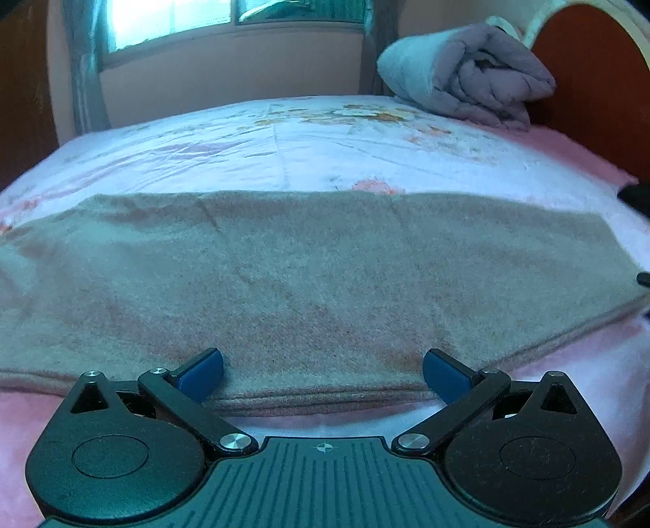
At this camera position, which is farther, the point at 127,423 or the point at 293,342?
the point at 293,342

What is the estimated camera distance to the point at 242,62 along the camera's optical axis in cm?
128.4

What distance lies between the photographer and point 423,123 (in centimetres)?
61.6

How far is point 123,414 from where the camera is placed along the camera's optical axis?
6.2cm

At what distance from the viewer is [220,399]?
11.9 cm

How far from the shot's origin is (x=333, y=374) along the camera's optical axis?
13.2cm

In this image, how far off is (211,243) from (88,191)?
334mm

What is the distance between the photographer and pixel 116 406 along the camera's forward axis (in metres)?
0.064

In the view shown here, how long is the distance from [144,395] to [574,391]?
0.137m

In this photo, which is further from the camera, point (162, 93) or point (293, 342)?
point (162, 93)

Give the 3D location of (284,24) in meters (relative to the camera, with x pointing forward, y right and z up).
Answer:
(1.203, -0.218, 1.391)

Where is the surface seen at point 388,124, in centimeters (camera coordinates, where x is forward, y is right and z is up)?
(56.9, 13.5, 32.8)

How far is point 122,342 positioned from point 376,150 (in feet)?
1.287

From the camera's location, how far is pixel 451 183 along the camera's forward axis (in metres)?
0.317

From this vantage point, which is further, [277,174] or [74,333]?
[277,174]

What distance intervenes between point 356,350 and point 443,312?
5.7 cm

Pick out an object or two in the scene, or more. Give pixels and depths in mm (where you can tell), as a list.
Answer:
- red-brown headboard (588, 81)
- pants (325, 284): 180 mm
- window (170, 20)
- rolled grey quilt (466, 73): 643 mm

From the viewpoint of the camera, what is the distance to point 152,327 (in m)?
0.152
